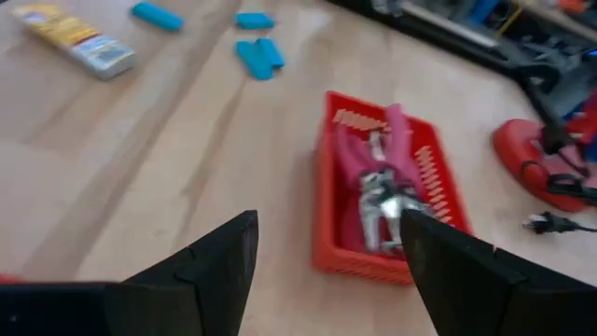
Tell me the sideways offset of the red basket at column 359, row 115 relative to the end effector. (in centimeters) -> right 4.3
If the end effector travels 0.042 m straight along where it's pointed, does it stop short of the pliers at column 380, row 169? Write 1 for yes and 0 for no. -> 1
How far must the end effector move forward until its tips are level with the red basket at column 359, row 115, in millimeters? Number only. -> 175
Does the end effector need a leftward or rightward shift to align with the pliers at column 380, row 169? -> right
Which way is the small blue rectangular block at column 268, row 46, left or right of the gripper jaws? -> left
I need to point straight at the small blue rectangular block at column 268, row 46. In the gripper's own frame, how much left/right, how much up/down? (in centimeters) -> left 4.9; up 6.7
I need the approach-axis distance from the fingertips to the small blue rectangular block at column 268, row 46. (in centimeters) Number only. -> 29.5
